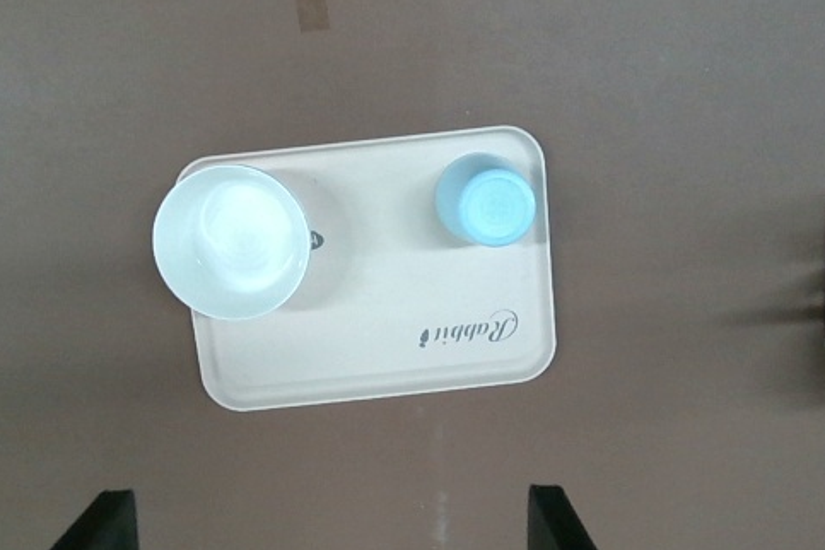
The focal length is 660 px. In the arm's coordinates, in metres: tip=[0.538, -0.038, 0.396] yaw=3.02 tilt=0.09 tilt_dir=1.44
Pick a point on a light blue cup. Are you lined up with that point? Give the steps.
Light blue cup: pixel (484, 198)
Where the gripper would land: (366, 237)
Error right in the image ~ 0.084 m
Error up in the image ~ 0.041 m
Image right, in the arm's axes = (cos(yaw), sin(yaw)) = (cos(3.02), sin(3.02)) = (-0.993, 0.121)
Image up, in the arm's axes = (-sin(yaw), cos(yaw)) = (-0.121, -0.993)
Move = error right * image right + error up * image up = 0.084 * (-0.993, 0.121) + 0.041 * (-0.121, -0.993) = (-0.088, -0.031) m
Goal = tip + move = (0.538, -0.038) + (-0.088, -0.031) = (0.450, -0.069) m
Length of the move = sqrt((-0.088)**2 + (-0.031)**2) = 0.093 m
Lined up (within 0.02 m)? 0.093 >= 0.02, so no
